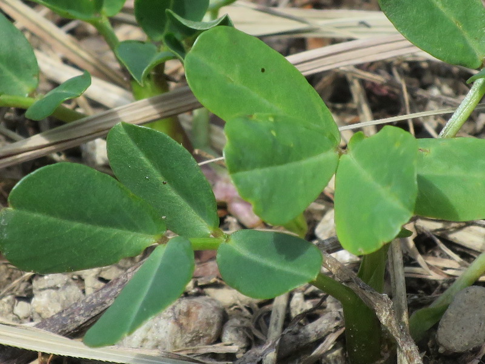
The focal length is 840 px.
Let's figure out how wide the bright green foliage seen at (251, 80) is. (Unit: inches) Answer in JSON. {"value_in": 0.5}
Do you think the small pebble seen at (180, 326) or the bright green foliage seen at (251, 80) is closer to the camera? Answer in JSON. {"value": "bright green foliage"}
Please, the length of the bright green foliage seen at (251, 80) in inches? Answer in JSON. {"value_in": 0.9}
